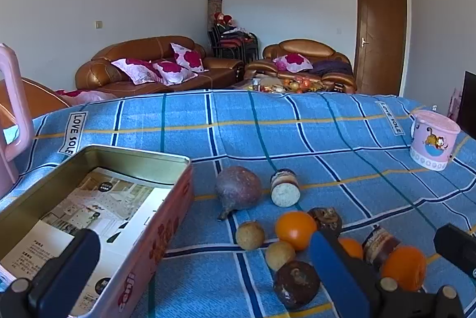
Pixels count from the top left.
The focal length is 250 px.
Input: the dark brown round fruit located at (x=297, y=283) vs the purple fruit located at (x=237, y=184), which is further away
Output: The purple fruit.
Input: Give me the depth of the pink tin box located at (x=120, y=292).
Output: Approx. 142 mm.
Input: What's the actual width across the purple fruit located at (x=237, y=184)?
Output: Approx. 45 mm.
